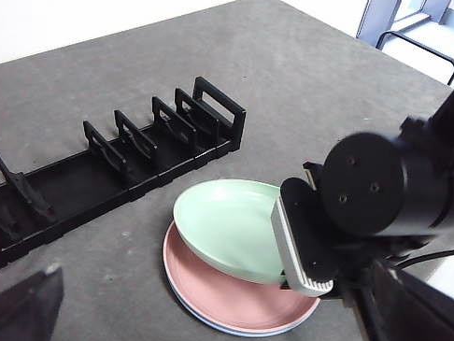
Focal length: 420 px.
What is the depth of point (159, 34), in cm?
98.3
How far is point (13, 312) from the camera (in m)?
0.097
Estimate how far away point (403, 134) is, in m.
0.273
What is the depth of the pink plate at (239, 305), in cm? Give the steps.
Actual size ~ 16.9 cm
Edge pixels: (164, 257), (295, 325)
Apparent size = sqrt((295 - 164)**2 + (325 - 257)**2) = 148 px
Distance from the camera = focal length * actual size / apparent size = 420 * 16.9 / 148 = 48.0 cm
